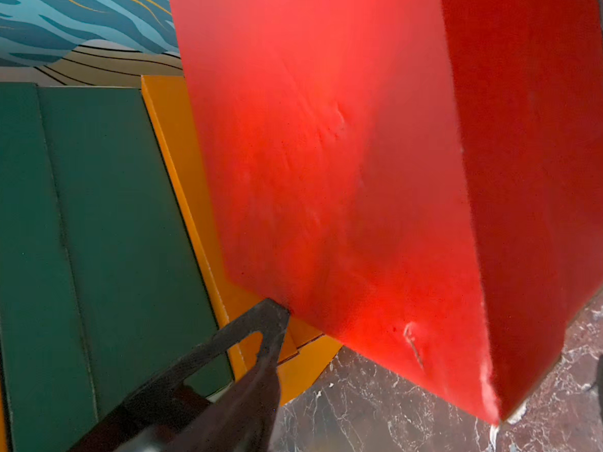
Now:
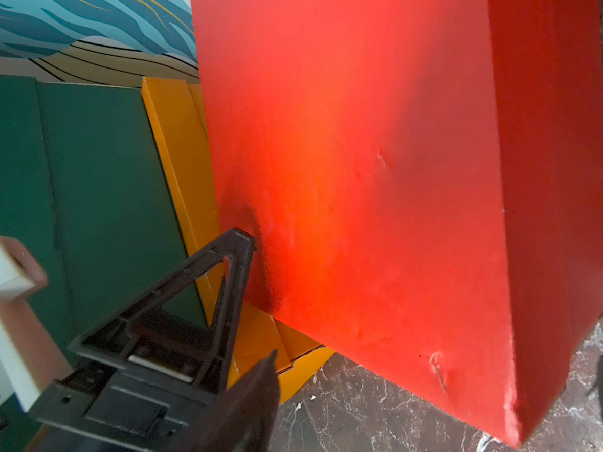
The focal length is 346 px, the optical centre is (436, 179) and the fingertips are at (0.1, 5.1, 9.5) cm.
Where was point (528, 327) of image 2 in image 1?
[504, 290]
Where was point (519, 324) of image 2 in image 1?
[491, 286]
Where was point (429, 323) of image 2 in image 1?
[400, 291]
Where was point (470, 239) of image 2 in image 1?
[433, 190]
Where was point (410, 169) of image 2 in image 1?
[369, 122]
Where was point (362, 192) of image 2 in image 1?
[326, 152]
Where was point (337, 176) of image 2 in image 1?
[302, 139]
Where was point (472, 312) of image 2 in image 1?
[441, 276]
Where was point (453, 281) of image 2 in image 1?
[421, 241]
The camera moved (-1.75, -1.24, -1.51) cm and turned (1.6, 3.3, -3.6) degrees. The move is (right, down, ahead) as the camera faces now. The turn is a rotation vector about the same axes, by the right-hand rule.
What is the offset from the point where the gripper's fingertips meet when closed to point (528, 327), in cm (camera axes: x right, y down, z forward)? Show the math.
In image 1: (504, 290)
Lens distortion: small
Corrected for the turn = (504, 290) rotated by (-1.6, -3.3, 3.6) degrees = (477, 303)
Shift in x = 477 − 528 = -51 px
Pixels from centre = 477 − 436 = 41 px
Depth = (focal length × move right − pixels from centre × move ahead) ÷ shift = (346 × (-1.75) − 41 × (-1.51)) ÷ (-51) = (-605.5 − (-61.91)) ÷ (-51) = -543.59 ÷ (-51) = 10.7 cm
Right of the camera ≈ 2.8 cm
Down from the camera ≈ 4.3 cm
Offset = (right, down, depth) − fingertips = (2.8, 4.3, 10.7) − (0.1, 5.1, 9.5) = (2.7, -0.8, 1.2) cm
If I closed now, would that point be between the fingertips? maybe
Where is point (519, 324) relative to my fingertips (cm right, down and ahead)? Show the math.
In image 1: (491, 286)
Lens distortion: small
Corrected for the turn = (491, 286) rotated by (-1.6, -3.3, 3.6) degrees = (464, 299)
Shift in x = 464 − 519 = -55 px
Pixels from centre = 464 − 436 = 28 px
Depth = (focal length × move right − pixels from centre × move ahead) ÷ shift = (346 × (-1.75) − 28 × (-1.51)) ÷ (-55) = (-605.5 − (-42.28)) ÷ (-55) = -563.22 ÷ (-55) = 10.2 cm
Right of the camera ≈ 2.5 cm
Down from the camera ≈ 4.0 cm
Offset = (right, down, depth) − fingertips = (2.5, 4.0, 10.2) − (0.1, 5.1, 9.5) = (2.4, -1.1, 0.7) cm
If I closed now, would that point be between the fingertips? maybe
